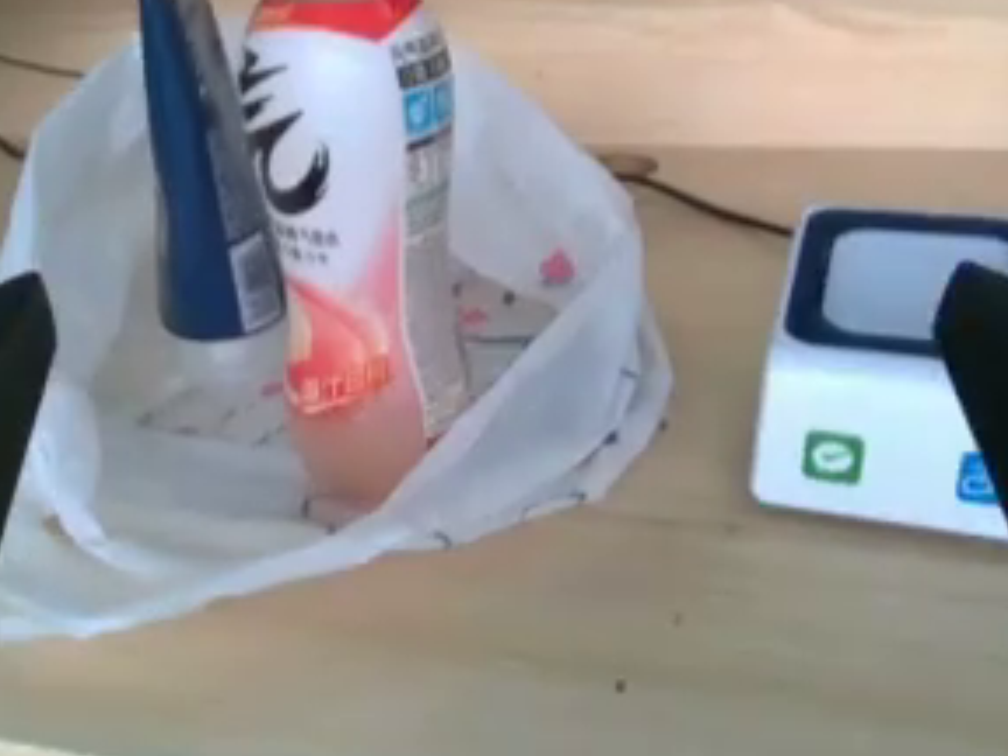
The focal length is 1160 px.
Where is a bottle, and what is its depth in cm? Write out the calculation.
Location: (348, 68)
Endpoints: (266, 193), (449, 166)
Size in pixels = √((449 - 266)² + (193 - 166)²) = 185 px
Real size ≈ 5.6 cm
Depth = focal length × real size / size in pixels = 1160 × 5.6 / 185 = 35.1 cm
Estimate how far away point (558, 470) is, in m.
0.386
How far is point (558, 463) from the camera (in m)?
0.388
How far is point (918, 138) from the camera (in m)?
0.701
